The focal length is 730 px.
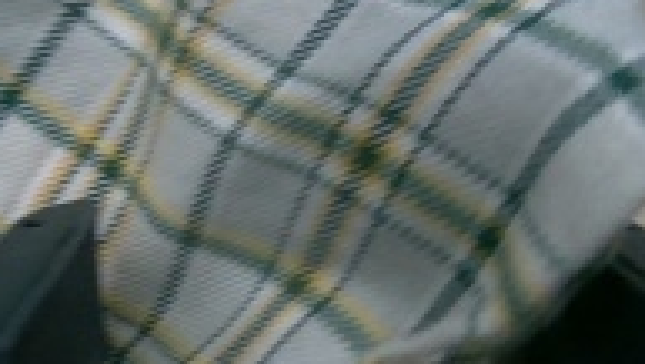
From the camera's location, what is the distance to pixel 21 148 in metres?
0.100

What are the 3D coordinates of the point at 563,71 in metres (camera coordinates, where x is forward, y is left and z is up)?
(0.076, -0.024, 0.011)

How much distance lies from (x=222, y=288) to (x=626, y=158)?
0.050 m

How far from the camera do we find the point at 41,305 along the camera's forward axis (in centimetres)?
6.6

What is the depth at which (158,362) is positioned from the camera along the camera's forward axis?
0.082 meters

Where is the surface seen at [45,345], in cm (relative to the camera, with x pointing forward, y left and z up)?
(6.7, 2.7, -1.6)

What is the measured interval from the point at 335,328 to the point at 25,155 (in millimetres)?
50

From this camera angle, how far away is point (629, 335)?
0.242ft

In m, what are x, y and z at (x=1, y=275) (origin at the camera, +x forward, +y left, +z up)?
(0.069, 0.032, -0.009)

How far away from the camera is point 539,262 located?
7.1cm

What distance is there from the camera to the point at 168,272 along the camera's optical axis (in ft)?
0.286

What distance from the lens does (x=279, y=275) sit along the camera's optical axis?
3.60 inches

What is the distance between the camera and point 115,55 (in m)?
0.102

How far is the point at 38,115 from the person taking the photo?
100mm
